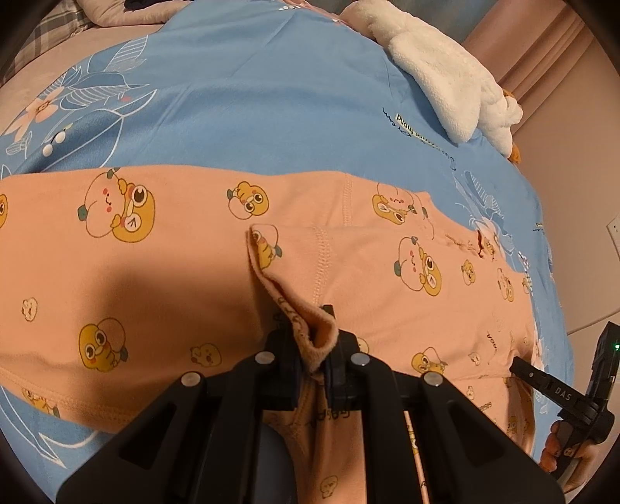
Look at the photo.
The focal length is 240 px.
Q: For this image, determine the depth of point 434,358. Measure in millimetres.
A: ~126 mm
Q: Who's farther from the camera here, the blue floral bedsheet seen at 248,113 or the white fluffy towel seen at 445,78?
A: The white fluffy towel
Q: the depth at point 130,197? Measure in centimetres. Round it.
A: ~9 cm
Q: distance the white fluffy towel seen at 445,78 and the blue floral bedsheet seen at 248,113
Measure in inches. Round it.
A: ~17 in
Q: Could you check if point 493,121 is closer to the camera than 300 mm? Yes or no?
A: No
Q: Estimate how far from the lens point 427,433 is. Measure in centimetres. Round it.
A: ~5 cm
